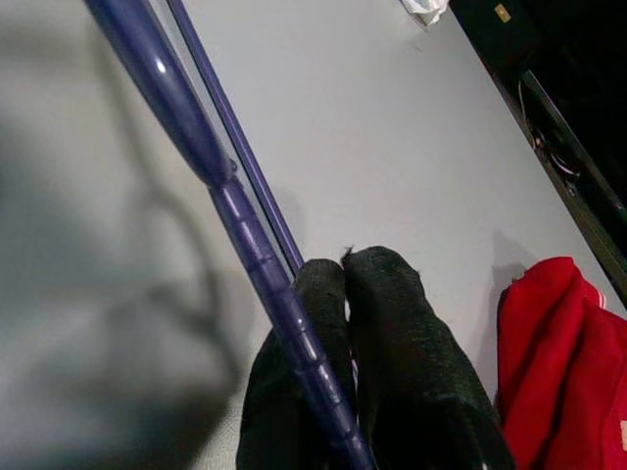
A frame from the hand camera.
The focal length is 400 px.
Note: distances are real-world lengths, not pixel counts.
The distance from point <68, 243> to point <107, 83> is 5.5 cm.
Between point <211, 254> and point <393, 125>, the more distant from the lens is point <393, 125>.
The distance from the camera to point <309, 408> is 5.7 cm.
Of point <68, 243> and point <107, 83>, nearest the camera position is point <68, 243>.
